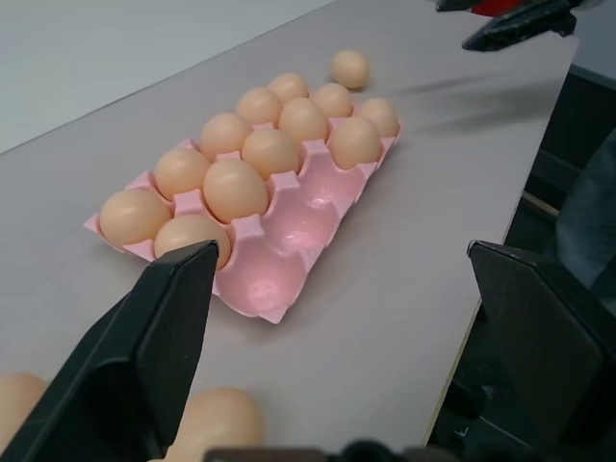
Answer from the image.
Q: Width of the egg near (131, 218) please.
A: Somewhere near 3.7 cm.
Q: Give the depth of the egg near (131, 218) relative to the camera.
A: It's about 21.5 cm away.
